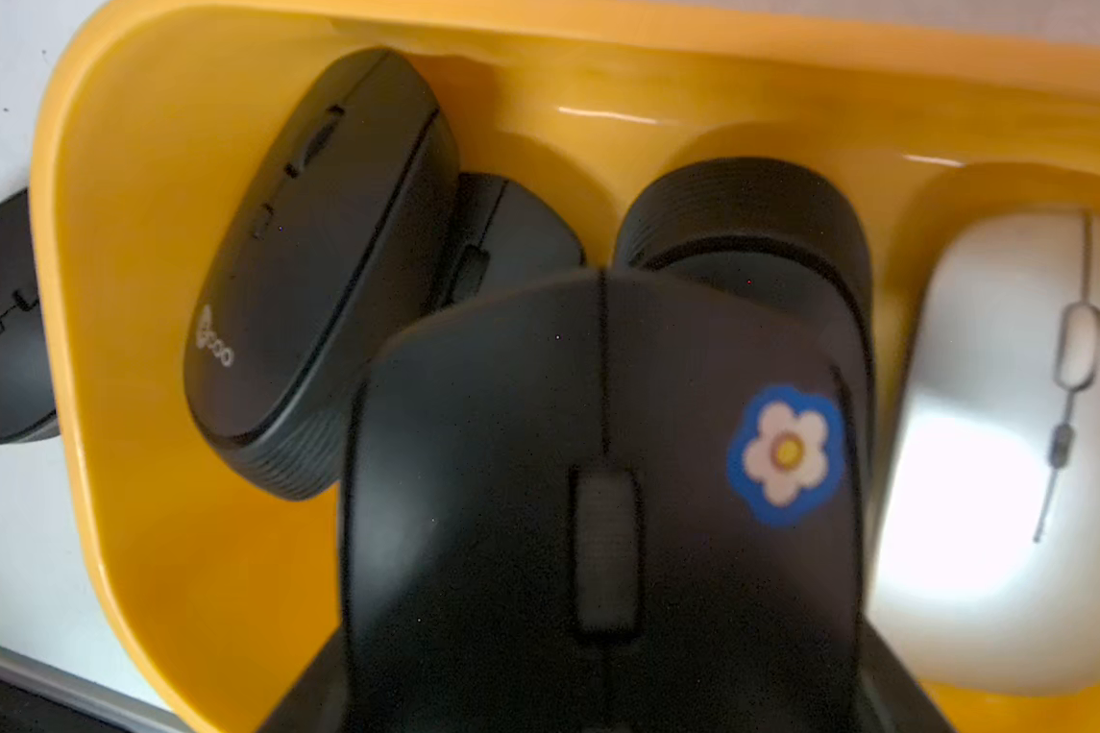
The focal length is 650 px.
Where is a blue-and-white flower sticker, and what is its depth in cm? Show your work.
Position in the image: (792, 437)
Endpoints: (732, 442), (843, 473)
Span in the image = √((843 − 732)² + (473 − 442)²) = 115 px
Actual span ≈ 1.4 cm
Depth = focal length × actual span / span in the image = 650 × 1.4 / 115 = 7.9 cm
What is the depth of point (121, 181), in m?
0.140
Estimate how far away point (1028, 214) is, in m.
0.132
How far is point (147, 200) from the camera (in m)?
0.146
